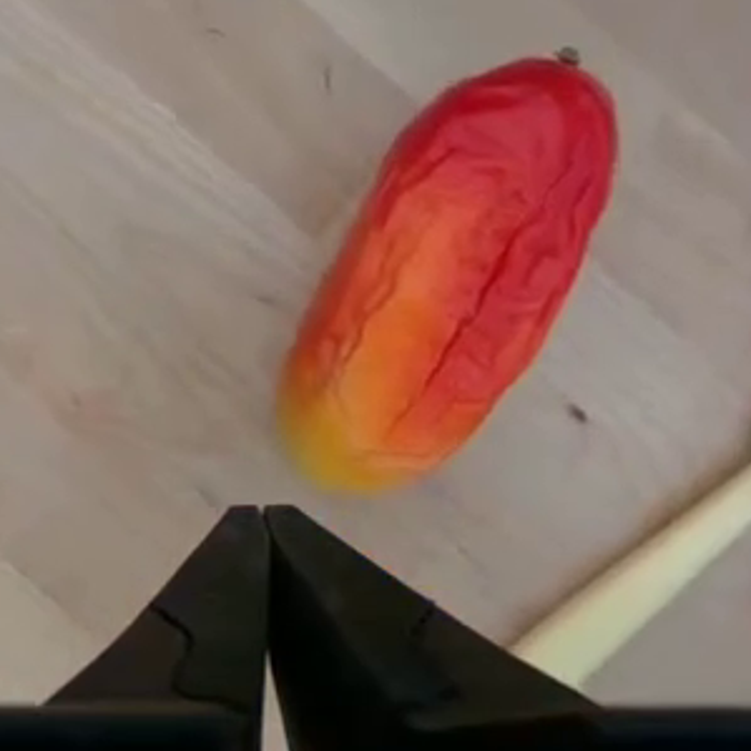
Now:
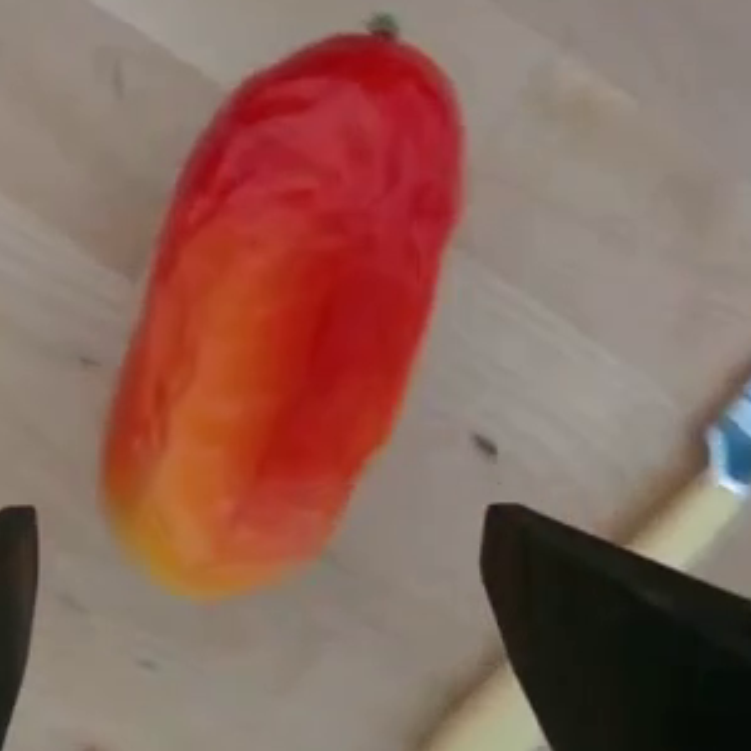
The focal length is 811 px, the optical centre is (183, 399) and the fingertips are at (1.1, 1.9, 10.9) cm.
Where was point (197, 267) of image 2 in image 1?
[403, 217]
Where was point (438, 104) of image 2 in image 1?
[606, 118]
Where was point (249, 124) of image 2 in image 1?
[460, 113]
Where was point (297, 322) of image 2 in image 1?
[477, 269]
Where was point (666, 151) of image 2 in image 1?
out of view
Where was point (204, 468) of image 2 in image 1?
[385, 370]
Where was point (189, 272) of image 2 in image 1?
[397, 220]
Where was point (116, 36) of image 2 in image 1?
[329, 45]
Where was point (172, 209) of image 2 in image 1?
[382, 173]
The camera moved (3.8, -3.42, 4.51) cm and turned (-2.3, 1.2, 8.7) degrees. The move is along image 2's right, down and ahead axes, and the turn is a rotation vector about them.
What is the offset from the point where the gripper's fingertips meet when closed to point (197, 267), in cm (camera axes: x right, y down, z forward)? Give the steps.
In image 1: (403, 217)
Lens distortion: small
Corrected for the turn = (403, 217) rotated by (2.3, -1.2, -8.7) degrees = (355, 153)
Parallax in x = 355 - 197 = 158 px
Pixels from centre = 355 - 183 = 172 px
Depth = (focal length × move right - pixels from centre × move ahead) / parallax = (811 × 3.8 - 172 × 4.51) / 158 = (3081.8 - 775.72) / 158 = 2306.08 / 158 = 14.6 cm
Right of the camera = (x - centre x) × depth / focal length = (197 - 183) × 14.6 / 811 = 0.3 cm
Down from the camera = (y - centre y) × depth / focal length = (267 - 399) × 14.6 / 811 = -2.4 cm
Offset = (right, down, depth) - fingertips = (0.3, -2.4, 14.6) - (1.1, 1.9, 10.9) = (-0.8, -4.3, 3.7) cm
Between the fingers? no
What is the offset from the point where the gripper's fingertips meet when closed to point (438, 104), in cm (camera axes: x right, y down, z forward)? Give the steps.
In image 1: (606, 118)
Lens distortion: small
Corrected for the turn = (606, 118) rotated by (2.3, -1.2, -8.7) degrees = (541, 24)
Parallax in x = 541 - 438 = 103 px
Pixels from centre = 541 - 183 = 358 px
Depth = (focal length × move right - pixels from centre × move ahead) / parallax = (811 × 3.8 - 358 × 4.51) / 103 = (3081.8 - 1614.58) / 103 = 1467.22 / 103 = 14.2 cm
Right of the camera = (x - centre x) × depth / focal length = (438 - 183) × 14.2 / 811 = 4.5 cm
Down from the camera = (y - centre y) × depth / focal length = (104 - 399) × 14.2 / 811 = -5.2 cm
Offset = (right, down, depth) - fingertips = (4.5, -5.2, 14.2) - (1.1, 1.9, 10.9) = (3.4, -7.1, 3.3) cm
Between the fingers? no
